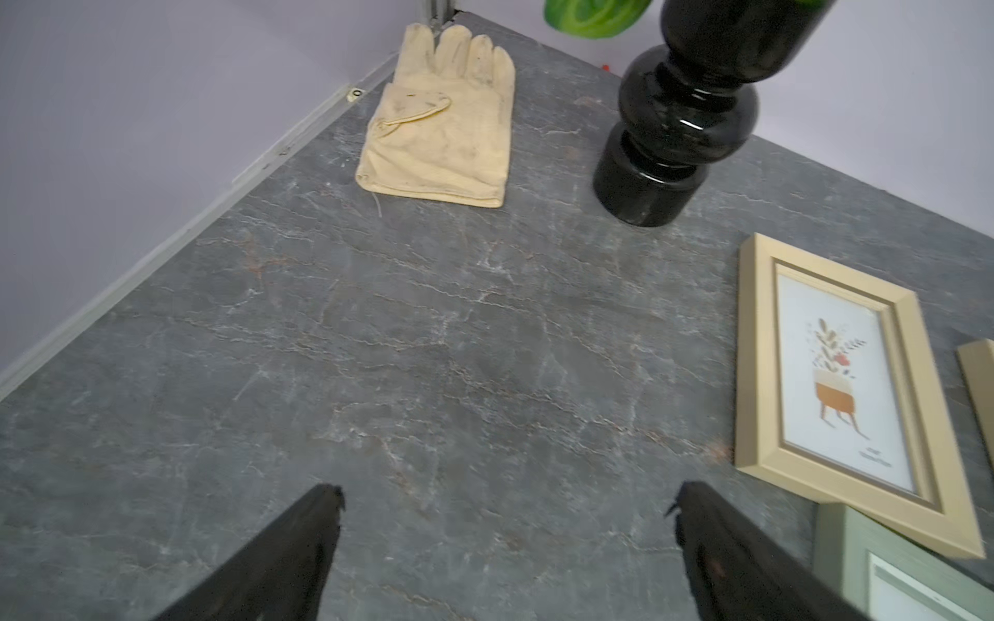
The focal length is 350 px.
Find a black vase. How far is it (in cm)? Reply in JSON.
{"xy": [684, 123], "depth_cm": 24.1}
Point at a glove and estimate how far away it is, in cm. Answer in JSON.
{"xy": [446, 123], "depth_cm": 34.3}
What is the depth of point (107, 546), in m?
0.18
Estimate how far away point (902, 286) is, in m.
0.32
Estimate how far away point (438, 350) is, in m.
0.25
